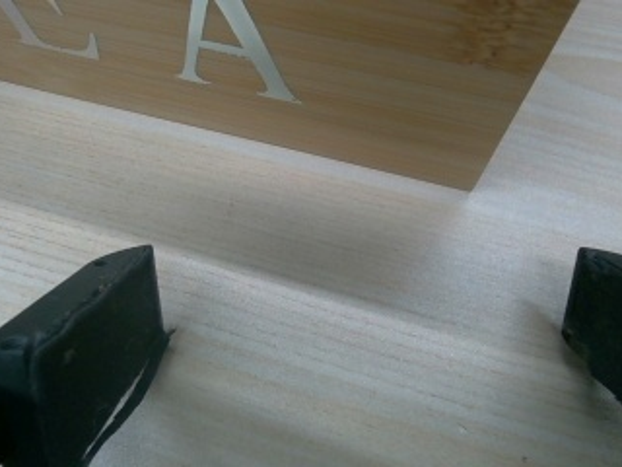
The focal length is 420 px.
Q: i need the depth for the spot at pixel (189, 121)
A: 12.4 cm
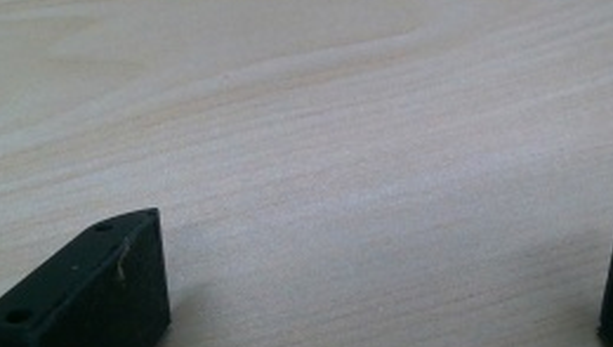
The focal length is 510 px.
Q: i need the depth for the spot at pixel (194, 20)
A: 14.6 cm
